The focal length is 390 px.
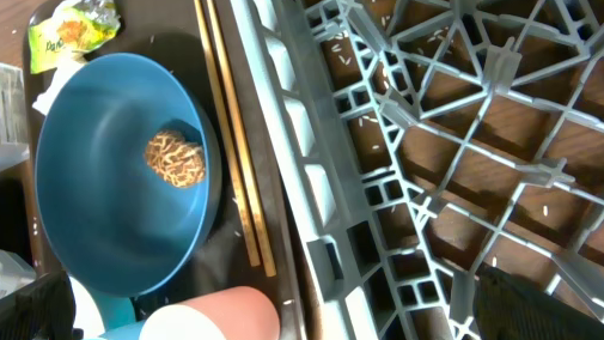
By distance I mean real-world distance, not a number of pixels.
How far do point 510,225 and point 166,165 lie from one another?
25.4 cm

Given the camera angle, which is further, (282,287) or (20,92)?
(20,92)

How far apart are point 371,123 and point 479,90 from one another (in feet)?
0.228

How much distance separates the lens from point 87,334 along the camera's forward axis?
352mm

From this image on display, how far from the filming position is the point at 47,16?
0.419 metres

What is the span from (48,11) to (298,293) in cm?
41.5

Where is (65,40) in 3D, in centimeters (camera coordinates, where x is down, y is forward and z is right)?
(-13.1, 37.2, -24.0)

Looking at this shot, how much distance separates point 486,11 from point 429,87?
0.184 ft

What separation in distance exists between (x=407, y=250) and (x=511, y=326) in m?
0.185

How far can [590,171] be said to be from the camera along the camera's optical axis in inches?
9.00

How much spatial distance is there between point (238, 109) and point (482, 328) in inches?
10.44

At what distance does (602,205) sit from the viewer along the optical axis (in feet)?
0.718

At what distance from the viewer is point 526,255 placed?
240mm

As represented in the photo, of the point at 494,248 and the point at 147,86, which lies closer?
the point at 494,248

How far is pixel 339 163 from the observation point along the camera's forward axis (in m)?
0.249

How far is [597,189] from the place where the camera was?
0.227m

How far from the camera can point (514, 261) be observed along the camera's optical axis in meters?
0.243

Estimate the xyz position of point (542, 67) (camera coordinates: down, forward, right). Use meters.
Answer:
(-0.060, 0.235, 0.141)

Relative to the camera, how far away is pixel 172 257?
336mm

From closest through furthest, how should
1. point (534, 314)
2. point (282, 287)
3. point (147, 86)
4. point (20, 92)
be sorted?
point (534, 314)
point (282, 287)
point (147, 86)
point (20, 92)

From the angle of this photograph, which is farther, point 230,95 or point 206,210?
point 230,95

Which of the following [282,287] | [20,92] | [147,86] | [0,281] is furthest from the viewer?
[20,92]

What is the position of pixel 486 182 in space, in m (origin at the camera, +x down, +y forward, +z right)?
(0.008, 0.249, 0.114)
